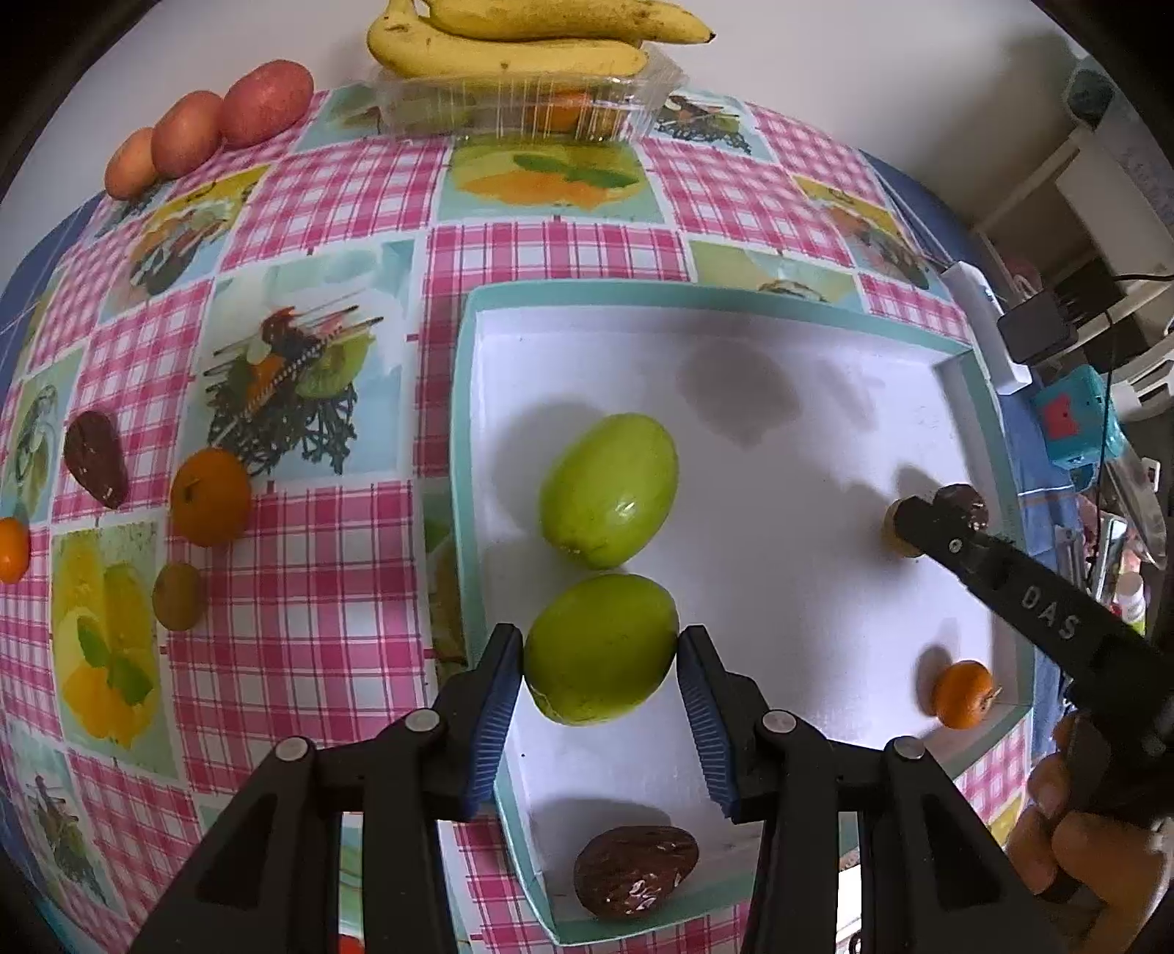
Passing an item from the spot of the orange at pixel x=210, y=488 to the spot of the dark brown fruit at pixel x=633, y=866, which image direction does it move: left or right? Right
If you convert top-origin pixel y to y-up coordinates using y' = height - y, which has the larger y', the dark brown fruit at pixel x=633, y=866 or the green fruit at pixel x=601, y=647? The green fruit
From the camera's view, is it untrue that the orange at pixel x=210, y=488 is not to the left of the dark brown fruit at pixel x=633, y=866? Yes
